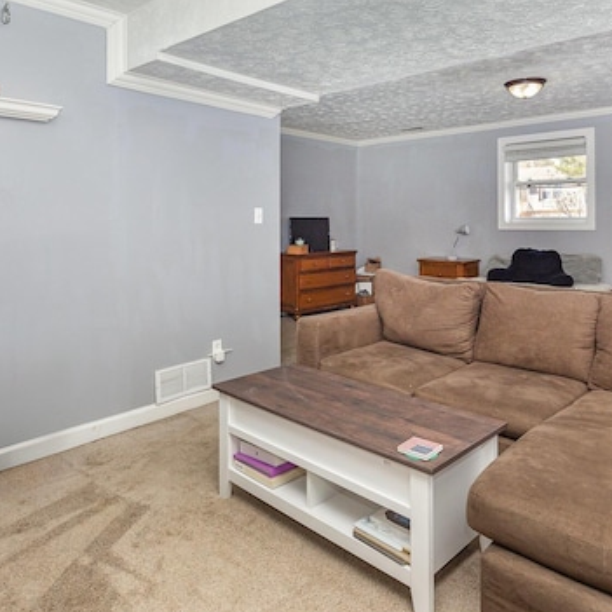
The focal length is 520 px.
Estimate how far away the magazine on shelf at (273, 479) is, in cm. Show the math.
Edges: (233, 462), (304, 475)
True size ~ 29.7 cm
Apparent size = sqrt((304 - 233)**2 + (475 - 462)**2) = 72 px
Depth = focal length * true size / apparent size = 520 * 29.7 / 72 = 214.5 cm
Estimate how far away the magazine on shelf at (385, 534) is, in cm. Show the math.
Edges: (353, 524), (410, 558)
True size ~ 22.2 cm
Apparent size = sqrt((410 - 353)**2 + (558 - 524)**2) = 66 px
Depth = focal length * true size / apparent size = 520 * 22.2 / 66 = 174.9 cm
